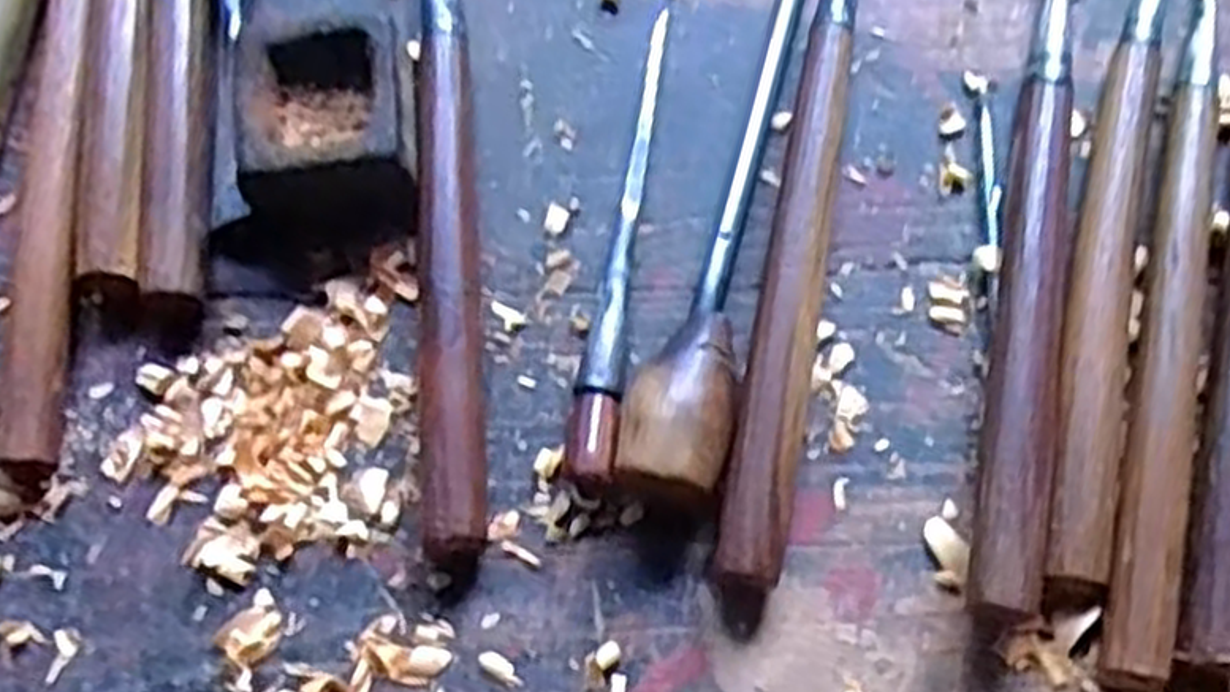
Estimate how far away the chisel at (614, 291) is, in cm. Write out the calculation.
Edge pixels: (664, 5), (580, 492)
True size ≈ 13.8 cm
Size in the image = √((664 − 580)² + (492 − 5)²) = 494 px
Focal length ≈ 1220 px
Depth = focal length × true size ÷ size in the image = 1220 × 13.8 ÷ 494 = 34.1 cm
